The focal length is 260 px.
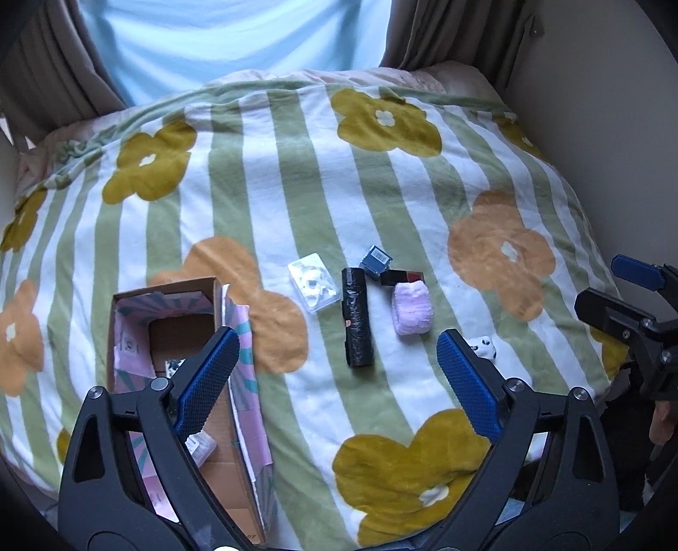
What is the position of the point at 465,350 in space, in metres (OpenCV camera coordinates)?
(0.050, 0.036, 0.091)

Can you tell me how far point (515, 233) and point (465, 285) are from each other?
0.20 metres

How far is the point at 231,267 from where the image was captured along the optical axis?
1.291 ft

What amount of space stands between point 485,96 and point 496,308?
2.443 feet

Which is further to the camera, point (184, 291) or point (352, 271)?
point (352, 271)

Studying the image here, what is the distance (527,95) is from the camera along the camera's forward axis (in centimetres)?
66.0

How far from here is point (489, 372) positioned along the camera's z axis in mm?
75

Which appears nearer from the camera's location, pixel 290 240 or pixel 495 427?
pixel 495 427

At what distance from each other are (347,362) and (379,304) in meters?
0.10

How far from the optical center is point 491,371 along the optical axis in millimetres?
75

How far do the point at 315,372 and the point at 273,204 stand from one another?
0.950ft

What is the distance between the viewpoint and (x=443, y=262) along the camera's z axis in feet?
1.45

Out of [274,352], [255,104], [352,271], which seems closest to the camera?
[274,352]

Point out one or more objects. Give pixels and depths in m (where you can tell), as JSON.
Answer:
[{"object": "open cardboard box", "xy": [170, 339], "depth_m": 0.320}, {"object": "flowered blanket", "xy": [297, 178], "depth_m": 0.459}, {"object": "black bag roll", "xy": [358, 318], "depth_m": 0.365}, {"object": "dark red lipstick", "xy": [403, 278], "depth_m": 0.391}, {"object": "small blue box", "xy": [376, 257], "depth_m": 0.403}, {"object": "clear plastic case", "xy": [314, 282]}]

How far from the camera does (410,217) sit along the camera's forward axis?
46.3cm

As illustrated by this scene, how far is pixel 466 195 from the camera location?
48.2 cm

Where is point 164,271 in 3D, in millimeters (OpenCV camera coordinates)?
(-295, 19, 369)

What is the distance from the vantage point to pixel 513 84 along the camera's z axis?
2.321 ft
